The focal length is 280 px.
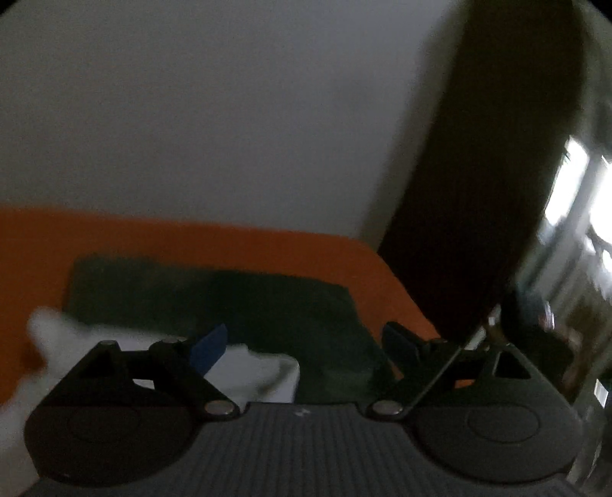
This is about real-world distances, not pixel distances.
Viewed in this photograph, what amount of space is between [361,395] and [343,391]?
21 millimetres

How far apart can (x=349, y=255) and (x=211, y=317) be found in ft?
1.107

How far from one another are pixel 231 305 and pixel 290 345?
74 mm

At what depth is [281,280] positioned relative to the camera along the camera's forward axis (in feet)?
1.152

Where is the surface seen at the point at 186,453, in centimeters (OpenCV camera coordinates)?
(-2.2, 3.4, 3.9)

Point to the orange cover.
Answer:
(191, 237)

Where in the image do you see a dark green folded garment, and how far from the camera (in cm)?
(229,298), 29.5 cm

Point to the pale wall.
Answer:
(229, 114)

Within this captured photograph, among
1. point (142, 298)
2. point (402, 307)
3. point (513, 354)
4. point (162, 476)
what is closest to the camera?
point (162, 476)

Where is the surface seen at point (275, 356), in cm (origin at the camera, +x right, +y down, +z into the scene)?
(-3.4, 8.9, 25.9)

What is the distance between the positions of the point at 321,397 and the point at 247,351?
0.267 ft

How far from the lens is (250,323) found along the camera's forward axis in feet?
0.919

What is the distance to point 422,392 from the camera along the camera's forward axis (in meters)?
0.063

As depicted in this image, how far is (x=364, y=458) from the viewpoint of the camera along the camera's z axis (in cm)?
4.0

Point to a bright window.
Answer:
(603, 207)

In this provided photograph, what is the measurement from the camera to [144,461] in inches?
1.35

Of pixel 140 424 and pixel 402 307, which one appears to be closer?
pixel 140 424

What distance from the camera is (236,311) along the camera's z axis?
0.936 ft

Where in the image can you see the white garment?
[252, 373]

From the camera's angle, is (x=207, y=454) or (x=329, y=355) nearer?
(x=207, y=454)

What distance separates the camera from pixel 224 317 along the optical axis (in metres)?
0.273

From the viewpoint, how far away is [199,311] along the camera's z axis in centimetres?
26.6
